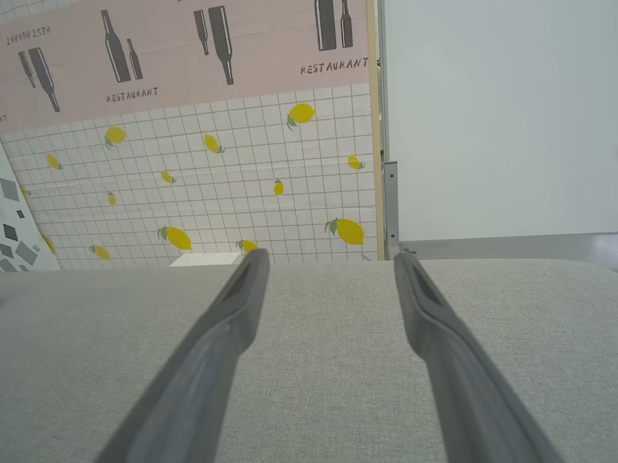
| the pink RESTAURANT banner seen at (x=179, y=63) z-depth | 88.1 cm |
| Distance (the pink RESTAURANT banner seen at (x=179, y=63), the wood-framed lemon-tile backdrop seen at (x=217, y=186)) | 35.5 cm |
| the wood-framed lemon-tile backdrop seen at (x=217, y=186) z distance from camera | 101.0 cm |
